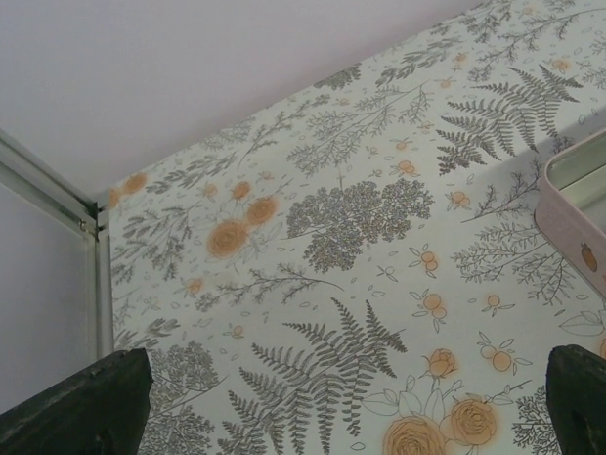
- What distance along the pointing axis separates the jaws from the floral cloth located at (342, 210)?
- around 27.2 cm
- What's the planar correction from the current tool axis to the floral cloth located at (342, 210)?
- 0.1 cm to the left, 8.0 cm down
